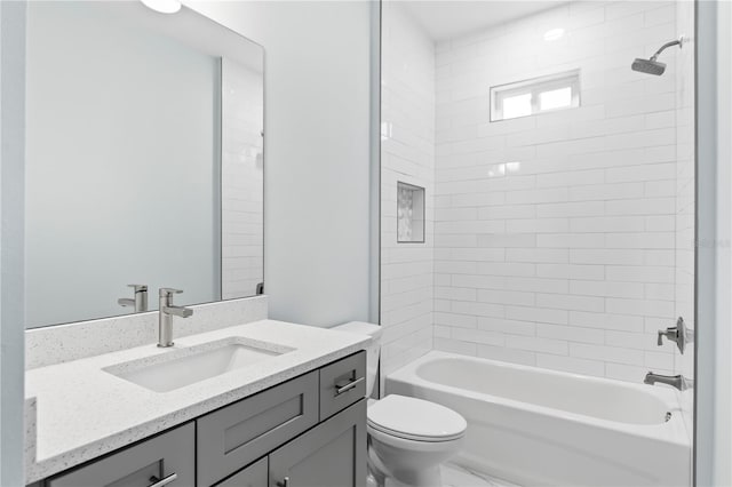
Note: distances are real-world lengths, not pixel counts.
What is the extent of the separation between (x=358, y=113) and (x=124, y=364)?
1.80m

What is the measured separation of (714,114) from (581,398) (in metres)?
1.93

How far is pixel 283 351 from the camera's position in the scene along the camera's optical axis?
1.29 meters

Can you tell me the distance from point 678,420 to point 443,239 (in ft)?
5.74

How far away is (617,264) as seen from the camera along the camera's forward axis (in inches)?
99.3

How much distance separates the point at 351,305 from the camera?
2312 millimetres

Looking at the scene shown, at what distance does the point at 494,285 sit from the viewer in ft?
9.64

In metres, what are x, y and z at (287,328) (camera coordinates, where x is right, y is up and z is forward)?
(-0.30, -0.33, 1.53)

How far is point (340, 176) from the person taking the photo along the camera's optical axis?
2203 mm

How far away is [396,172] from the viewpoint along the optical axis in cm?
268

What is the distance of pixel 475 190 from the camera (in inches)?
119

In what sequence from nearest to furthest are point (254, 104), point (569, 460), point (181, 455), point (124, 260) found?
point (181, 455) → point (124, 260) → point (254, 104) → point (569, 460)

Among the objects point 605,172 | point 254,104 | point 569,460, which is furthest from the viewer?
point 605,172

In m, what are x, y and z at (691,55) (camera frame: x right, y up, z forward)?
(1.14, 0.66, 1.40)

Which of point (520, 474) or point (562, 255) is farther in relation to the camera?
point (562, 255)

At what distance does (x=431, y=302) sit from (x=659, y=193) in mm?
1635

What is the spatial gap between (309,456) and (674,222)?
7.96 ft

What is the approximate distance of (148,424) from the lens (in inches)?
28.7

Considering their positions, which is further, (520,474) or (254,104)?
(520,474)

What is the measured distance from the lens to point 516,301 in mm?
2857

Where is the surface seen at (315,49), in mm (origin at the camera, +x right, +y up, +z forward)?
(-255, 970, 2004)

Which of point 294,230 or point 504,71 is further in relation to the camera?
point 504,71

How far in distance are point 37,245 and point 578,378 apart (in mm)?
2815
